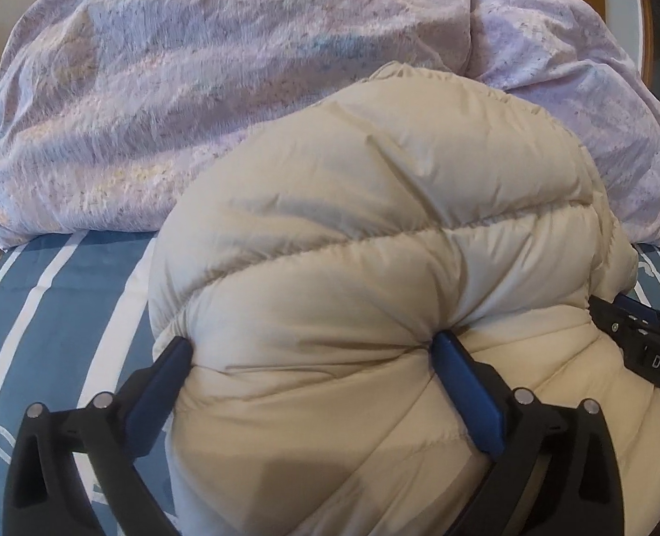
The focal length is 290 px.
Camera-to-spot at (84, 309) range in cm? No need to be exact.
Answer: ~16 cm
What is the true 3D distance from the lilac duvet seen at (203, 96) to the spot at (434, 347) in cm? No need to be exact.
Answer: ~23 cm
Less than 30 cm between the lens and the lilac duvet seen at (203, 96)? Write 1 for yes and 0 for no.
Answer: 1
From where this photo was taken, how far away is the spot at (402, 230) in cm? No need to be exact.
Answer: ~9 cm
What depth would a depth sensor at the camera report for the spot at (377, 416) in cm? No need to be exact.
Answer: ~9 cm
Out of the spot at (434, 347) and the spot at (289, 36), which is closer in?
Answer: The spot at (434, 347)
